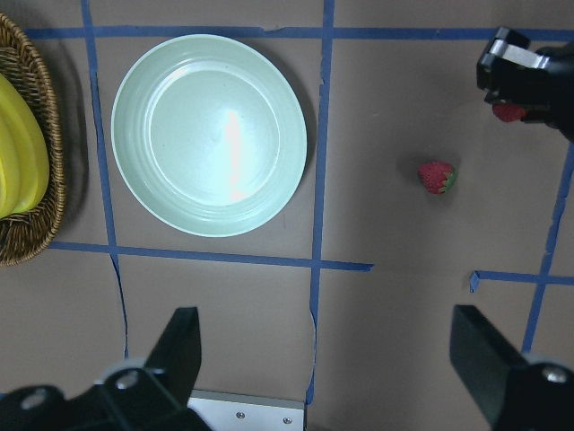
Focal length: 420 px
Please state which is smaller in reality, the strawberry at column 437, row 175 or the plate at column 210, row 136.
The strawberry

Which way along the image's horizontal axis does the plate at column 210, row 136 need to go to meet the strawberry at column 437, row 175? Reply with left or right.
Right

